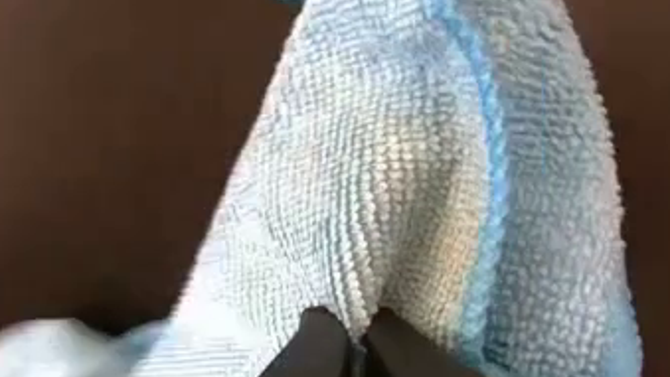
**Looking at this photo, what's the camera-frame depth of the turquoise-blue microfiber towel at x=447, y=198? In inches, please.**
~4.1 in

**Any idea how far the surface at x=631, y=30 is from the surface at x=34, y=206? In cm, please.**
~15.8 cm

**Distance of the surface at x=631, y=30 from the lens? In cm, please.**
~14.6 cm

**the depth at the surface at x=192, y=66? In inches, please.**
~6.4 in

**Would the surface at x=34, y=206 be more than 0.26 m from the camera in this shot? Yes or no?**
no

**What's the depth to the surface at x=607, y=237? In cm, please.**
~10.7 cm

